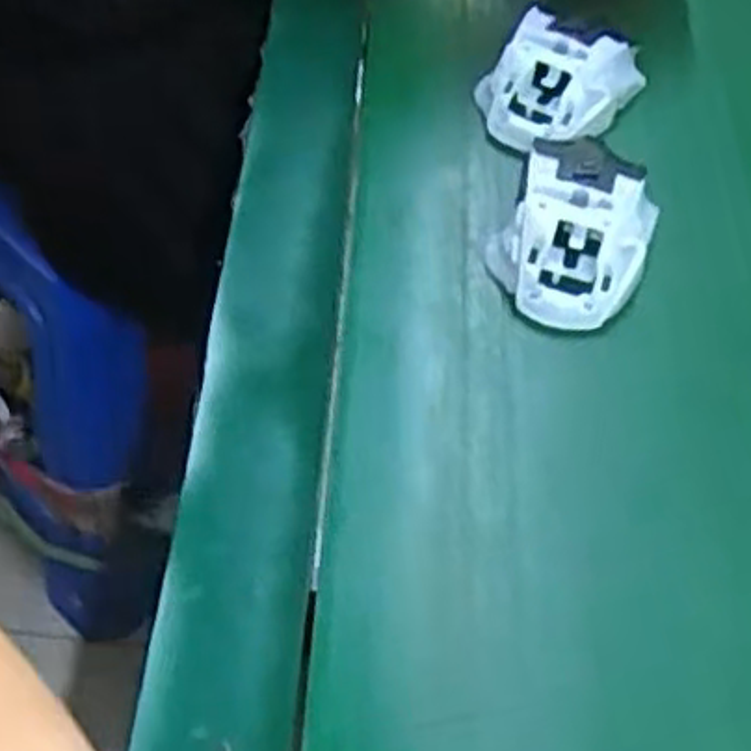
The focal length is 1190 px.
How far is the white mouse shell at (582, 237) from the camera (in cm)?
53.6
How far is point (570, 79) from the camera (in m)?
0.591
